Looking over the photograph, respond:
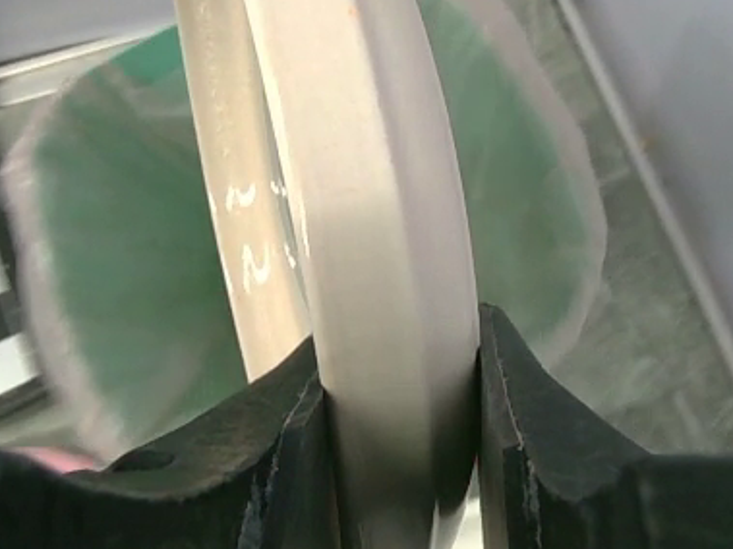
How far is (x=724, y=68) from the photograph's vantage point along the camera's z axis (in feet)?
1.565

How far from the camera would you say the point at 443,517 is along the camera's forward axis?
11.3 centimetres

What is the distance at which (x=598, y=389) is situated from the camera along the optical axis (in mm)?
544

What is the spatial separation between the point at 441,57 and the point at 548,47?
0.300m

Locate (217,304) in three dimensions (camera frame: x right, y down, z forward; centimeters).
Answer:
(-7.5, 1.5, 40.2)

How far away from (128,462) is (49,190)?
0.289m

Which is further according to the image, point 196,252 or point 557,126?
point 196,252

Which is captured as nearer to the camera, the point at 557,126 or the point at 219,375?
the point at 557,126

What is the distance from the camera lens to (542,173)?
1.071 ft

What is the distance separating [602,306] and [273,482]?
520 millimetres

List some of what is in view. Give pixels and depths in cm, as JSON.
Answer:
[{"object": "green bin", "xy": [124, 248], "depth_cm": 37.0}, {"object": "cream plate", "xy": [298, 153], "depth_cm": 9.2}]

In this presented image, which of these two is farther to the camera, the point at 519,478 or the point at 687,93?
the point at 687,93

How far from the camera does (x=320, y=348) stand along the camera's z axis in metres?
0.098

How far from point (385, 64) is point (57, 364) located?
256mm

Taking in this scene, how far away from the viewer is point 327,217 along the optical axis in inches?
3.64

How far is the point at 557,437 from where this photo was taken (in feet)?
0.268

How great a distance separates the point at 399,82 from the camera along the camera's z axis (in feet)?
0.324

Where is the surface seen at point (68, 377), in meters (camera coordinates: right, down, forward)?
(-0.114, 0.039, 0.309)
